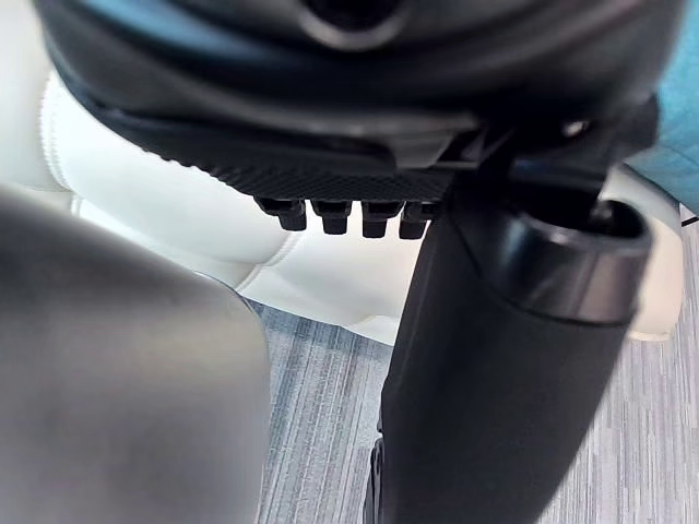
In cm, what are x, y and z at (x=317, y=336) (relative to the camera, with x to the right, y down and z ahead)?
(-10.1, 12.4, 70.3)

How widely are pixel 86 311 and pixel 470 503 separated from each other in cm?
16.1

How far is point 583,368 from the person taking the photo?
0.174 feet

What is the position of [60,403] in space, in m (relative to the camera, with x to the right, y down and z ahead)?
(-0.117, 0.048, 0.124)

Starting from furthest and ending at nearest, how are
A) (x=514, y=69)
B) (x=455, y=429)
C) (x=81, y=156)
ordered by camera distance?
(x=81, y=156) → (x=455, y=429) → (x=514, y=69)

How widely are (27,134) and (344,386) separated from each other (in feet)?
2.035

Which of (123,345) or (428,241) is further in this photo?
(123,345)

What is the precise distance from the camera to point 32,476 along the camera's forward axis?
0.112 m

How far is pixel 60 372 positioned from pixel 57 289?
34 millimetres

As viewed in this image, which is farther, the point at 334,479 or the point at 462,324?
the point at 334,479

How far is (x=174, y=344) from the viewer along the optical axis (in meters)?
0.161

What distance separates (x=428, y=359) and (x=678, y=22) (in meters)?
0.063

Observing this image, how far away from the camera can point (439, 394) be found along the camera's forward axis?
64 mm

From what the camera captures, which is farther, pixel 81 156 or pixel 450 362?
pixel 81 156

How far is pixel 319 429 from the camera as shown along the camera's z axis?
0.674 m

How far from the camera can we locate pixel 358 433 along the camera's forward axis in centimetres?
70.8

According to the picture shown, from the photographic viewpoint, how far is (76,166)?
0.294 m

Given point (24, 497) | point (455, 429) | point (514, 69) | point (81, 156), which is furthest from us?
point (81, 156)

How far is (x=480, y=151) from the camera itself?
0.052 m

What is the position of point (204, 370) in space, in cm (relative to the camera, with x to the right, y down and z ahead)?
(-8.3, 4.7, 17.0)

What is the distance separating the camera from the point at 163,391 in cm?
15.2

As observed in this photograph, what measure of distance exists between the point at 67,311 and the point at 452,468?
15.8 cm

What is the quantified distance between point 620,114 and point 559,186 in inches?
0.49
